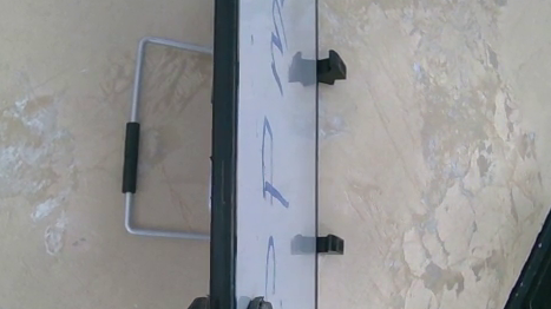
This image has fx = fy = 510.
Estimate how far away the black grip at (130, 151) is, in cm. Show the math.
Actual size ~ 5.3 cm
Edges: (128, 193), (133, 122)
Apparent size = sqrt((133 - 128)**2 + (193 - 122)**2) = 71 px
Depth = focal length * actual size / apparent size = 510 * 5.3 / 71 = 38.1 cm
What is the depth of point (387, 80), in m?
0.47
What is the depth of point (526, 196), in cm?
51.7
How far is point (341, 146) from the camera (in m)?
0.45
